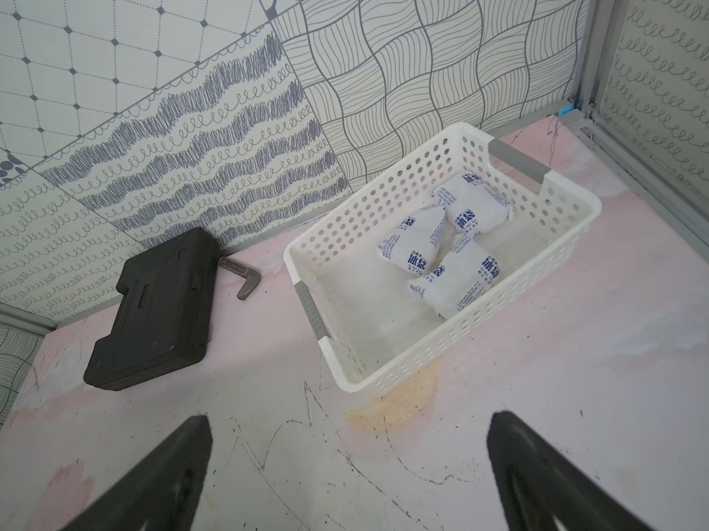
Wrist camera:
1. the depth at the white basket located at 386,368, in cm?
27.7 cm.
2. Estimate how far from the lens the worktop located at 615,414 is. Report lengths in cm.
27.0 cm.
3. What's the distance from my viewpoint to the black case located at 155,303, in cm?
47.6 cm.
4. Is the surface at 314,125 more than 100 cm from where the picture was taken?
No.
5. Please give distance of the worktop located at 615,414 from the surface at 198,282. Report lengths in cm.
55.1 cm.
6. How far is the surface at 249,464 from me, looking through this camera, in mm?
362 mm.
